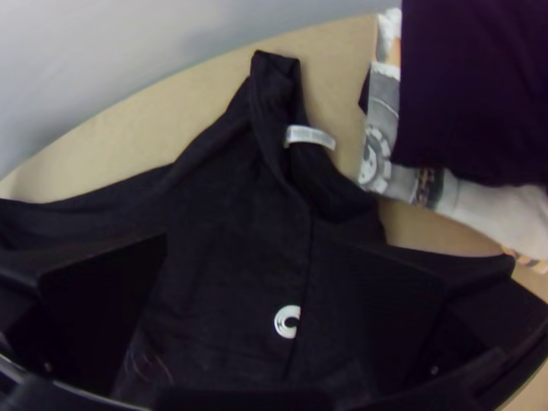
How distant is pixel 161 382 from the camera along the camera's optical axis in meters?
0.20

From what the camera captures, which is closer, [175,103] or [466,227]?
[466,227]

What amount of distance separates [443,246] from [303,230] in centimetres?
12.8

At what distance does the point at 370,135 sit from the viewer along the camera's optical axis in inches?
7.10

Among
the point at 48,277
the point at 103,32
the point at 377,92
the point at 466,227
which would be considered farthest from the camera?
the point at 103,32

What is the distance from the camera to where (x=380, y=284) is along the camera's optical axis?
70 millimetres

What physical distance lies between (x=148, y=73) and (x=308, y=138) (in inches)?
10.99

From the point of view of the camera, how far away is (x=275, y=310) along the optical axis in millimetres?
208

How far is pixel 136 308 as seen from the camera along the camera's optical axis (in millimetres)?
76

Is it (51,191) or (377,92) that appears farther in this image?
(51,191)

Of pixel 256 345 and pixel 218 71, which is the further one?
pixel 218 71

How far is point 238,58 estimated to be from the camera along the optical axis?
280 mm

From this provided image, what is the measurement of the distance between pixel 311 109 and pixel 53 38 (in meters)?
0.35

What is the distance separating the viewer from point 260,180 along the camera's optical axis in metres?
0.22

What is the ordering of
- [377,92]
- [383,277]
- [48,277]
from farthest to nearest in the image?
[377,92]
[383,277]
[48,277]

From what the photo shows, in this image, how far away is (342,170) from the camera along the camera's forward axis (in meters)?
0.23

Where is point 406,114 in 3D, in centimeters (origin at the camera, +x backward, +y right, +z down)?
(-12.4, 7.4, -4.7)

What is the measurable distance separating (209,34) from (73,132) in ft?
0.90

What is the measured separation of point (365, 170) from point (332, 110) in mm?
83

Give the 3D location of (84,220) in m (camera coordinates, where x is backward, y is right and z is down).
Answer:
(-0.260, -0.229, 0.025)

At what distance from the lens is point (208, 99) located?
0.27m

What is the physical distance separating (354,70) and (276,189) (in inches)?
6.20

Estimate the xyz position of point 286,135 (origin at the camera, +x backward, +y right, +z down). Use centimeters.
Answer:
(-22.1, 1.1, -6.0)
